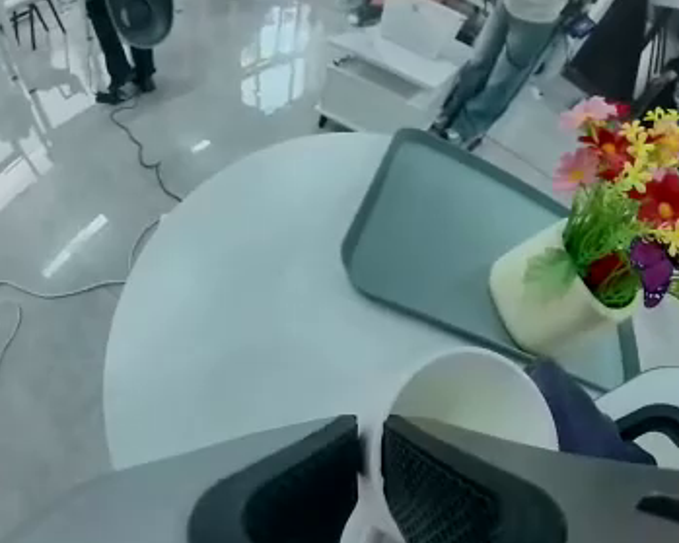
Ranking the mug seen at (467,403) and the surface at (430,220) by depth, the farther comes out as the surface at (430,220).
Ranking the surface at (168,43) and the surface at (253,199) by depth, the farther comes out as the surface at (168,43).
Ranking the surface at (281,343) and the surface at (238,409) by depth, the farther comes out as the surface at (281,343).
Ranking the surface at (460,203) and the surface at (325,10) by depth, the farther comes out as the surface at (325,10).
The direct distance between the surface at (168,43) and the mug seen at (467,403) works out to 253.8cm.
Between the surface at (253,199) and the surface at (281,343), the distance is 12.2cm.
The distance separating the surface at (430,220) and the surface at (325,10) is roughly 336.8cm.
